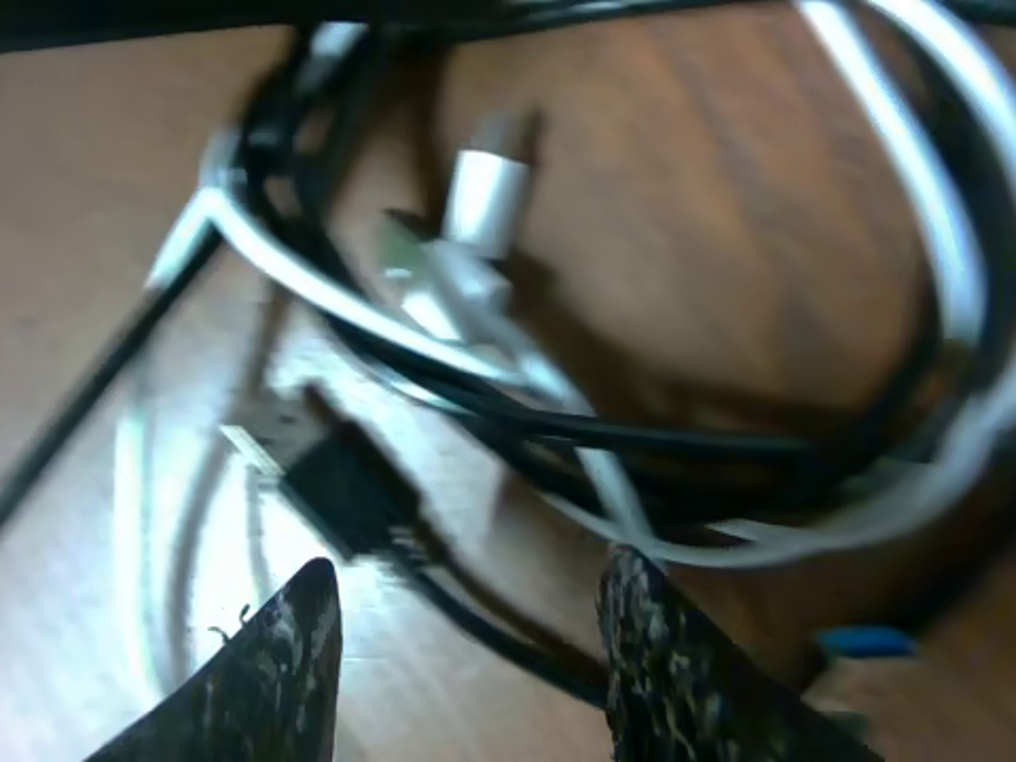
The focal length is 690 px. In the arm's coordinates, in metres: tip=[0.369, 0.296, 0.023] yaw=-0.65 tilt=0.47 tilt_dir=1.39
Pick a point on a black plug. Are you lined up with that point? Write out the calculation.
Black plug: pixel (348, 487)
Spot straight below the gripper: (492, 569)
Gap right in the picture ~ -0.024 m
Gap up in the picture ~ 0.015 m
Picture right, in the arm's axes = (cos(yaw), sin(yaw)) = (cos(-0.65), sin(-0.65)) = (0.796, -0.605)
Picture up, in the arm's axes = (-sin(yaw), cos(yaw)) = (0.605, 0.796)
Move = gap right * picture right + gap up * picture up = -0.024 * (0.796, -0.605) + 0.015 * (0.605, 0.796) = (-0.010, 0.026) m
New position = tip + move = (0.369, 0.296) + (-0.010, 0.026) = (0.359, 0.322) m
Length of the move = sqrt((-0.010)**2 + 0.026**2) = 0.028 m
Lined up (within 0.02 m)? 0.028 >= 0.02, so no
